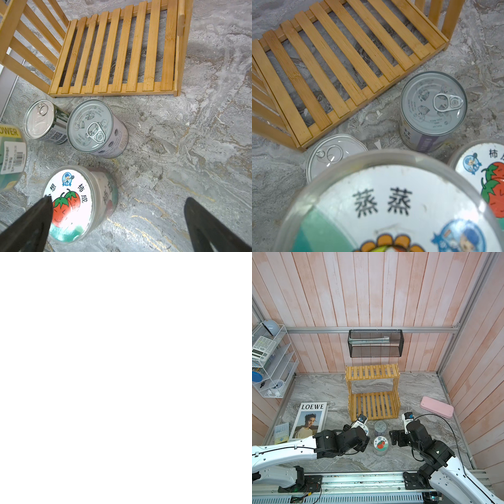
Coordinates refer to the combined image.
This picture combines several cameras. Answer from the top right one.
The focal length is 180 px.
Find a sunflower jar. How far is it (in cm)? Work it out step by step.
Location: (392, 221)
Opposite edges: (282, 220), (496, 220)
Size in pixels = 496 − 282 = 214 px
Actual size ≈ 7.6 cm
Distance from the camera = focal length × actual size / size in pixels = 180 × 7.6 / 214 = 6.4 cm
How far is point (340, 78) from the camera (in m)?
0.276
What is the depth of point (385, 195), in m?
0.064
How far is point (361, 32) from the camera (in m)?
0.297
